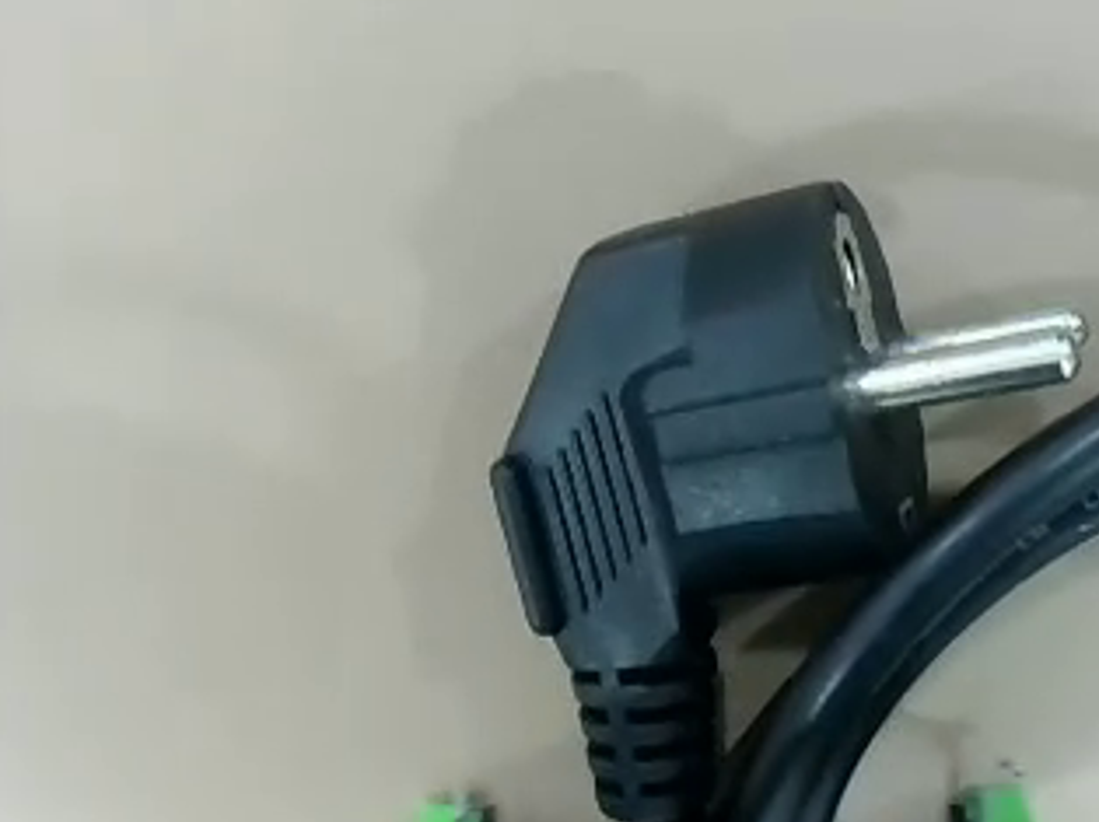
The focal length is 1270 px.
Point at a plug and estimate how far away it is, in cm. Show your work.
Location: (715, 438)
Opposite edges: (556, 319), (851, 572)
Span in the image = sqrt((851 - 556)^2 + (572 - 319)^2) = 389 px
Physical span: about 3.4 cm
Distance = focal length * physical span / span in the image = 1270 * 3.4 / 389 = 11.1 cm
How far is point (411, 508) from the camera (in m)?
0.13
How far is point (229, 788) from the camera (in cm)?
14.3
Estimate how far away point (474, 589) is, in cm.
13.7
